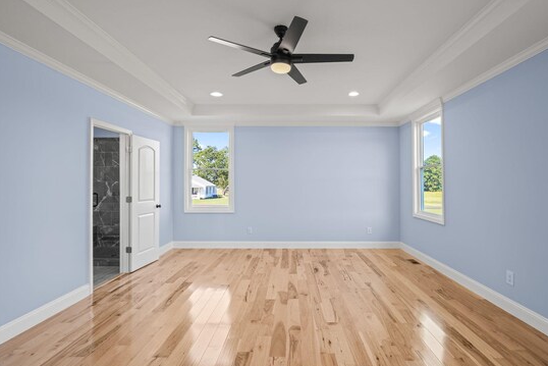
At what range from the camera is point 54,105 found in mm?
2939

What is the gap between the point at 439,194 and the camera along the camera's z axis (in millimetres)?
4198

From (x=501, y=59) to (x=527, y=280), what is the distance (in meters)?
2.14

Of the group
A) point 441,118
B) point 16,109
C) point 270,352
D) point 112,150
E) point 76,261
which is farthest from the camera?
point 112,150

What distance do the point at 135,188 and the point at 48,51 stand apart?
82.5 inches

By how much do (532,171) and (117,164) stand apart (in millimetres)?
6049

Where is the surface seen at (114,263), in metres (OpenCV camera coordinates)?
(-2.73, 1.39, 4.96)

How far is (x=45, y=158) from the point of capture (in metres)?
2.84

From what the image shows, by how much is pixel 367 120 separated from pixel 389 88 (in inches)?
49.7

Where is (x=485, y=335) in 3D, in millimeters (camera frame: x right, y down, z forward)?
(1769, 1276, 2207)

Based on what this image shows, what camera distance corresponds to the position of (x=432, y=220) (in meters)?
4.13

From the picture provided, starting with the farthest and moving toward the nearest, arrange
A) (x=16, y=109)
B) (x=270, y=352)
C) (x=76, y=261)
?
(x=76, y=261) > (x=16, y=109) > (x=270, y=352)

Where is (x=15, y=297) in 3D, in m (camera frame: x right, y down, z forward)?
(-2.20, 0.98, 2.51)

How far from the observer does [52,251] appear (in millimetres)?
2903

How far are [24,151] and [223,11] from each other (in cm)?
216

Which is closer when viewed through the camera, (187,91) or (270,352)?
(270,352)

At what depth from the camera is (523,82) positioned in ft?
8.18

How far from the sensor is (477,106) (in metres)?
3.13

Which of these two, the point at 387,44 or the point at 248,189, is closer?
the point at 387,44

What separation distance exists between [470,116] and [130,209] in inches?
188

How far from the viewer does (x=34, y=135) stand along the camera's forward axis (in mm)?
2721

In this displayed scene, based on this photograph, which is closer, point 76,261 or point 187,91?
point 76,261

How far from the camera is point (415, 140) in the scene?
4.78 meters
